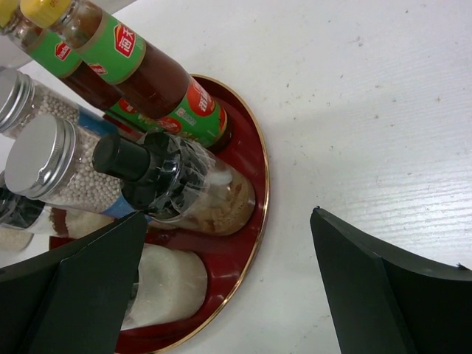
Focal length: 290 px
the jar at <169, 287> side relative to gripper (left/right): Left
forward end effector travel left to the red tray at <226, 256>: 4 centimeters
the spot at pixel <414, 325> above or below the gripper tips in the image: Below
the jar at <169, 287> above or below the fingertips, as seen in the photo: Below
